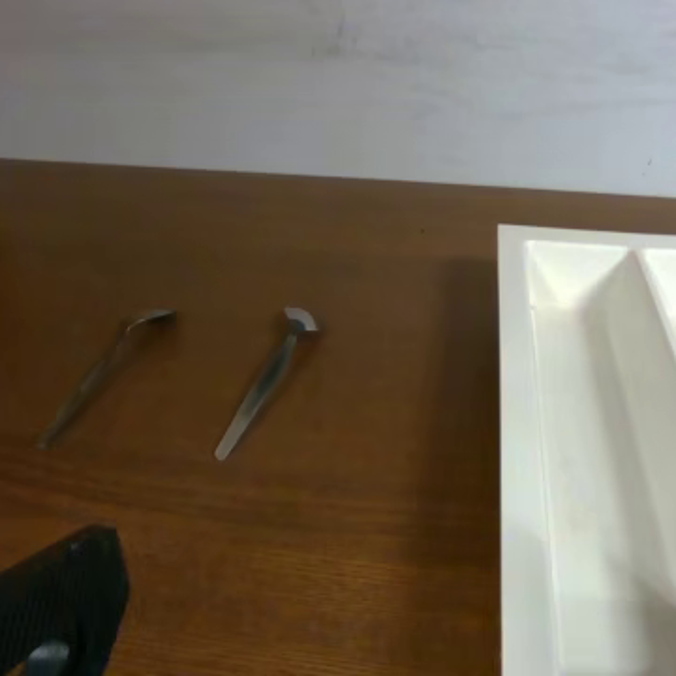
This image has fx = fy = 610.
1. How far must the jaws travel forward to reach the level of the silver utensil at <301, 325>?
303 mm.
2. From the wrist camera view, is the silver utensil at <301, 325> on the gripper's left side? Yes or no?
Yes.
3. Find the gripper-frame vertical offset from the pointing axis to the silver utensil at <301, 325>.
Down: 101 mm.
